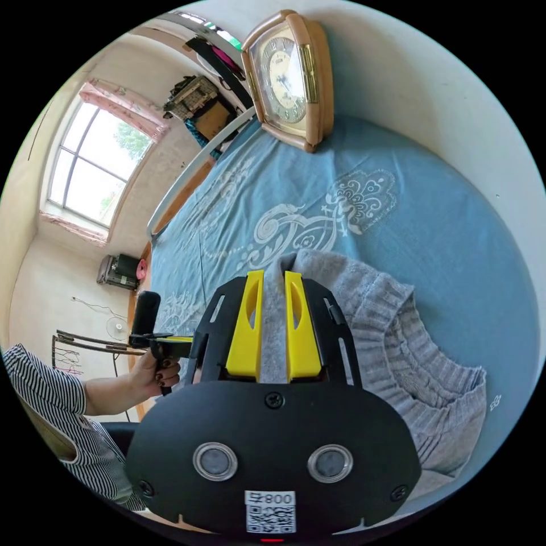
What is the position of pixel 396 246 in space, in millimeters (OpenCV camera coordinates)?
(184, -46, 197)

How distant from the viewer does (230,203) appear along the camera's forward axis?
0.478 meters

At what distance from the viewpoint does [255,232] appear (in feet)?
1.228

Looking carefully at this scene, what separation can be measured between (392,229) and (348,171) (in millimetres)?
161

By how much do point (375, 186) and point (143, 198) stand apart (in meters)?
3.821

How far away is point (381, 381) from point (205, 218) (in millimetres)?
667

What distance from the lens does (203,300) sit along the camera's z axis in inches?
16.72

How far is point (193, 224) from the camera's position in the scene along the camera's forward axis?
59.6cm

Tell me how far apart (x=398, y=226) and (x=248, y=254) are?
1.012 ft

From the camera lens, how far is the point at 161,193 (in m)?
2.481

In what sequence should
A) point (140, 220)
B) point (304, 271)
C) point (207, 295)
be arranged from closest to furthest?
point (304, 271) → point (207, 295) → point (140, 220)

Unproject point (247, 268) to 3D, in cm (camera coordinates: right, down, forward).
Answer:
(-6.3, -2.0, 35.8)

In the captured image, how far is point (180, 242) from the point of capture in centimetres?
63.3

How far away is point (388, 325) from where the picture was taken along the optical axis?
0.167 meters

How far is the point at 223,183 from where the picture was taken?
554 mm

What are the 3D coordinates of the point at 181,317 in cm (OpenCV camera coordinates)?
(-31.5, 13.7, 47.4)

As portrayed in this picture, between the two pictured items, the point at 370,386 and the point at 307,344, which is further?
the point at 370,386

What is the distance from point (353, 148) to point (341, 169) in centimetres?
8.1

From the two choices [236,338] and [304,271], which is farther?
[304,271]

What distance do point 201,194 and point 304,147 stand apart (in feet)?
1.744

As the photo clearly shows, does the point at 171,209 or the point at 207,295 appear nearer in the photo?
the point at 207,295

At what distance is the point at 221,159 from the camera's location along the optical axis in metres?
0.642

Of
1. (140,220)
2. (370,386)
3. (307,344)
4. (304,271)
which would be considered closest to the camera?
(307,344)
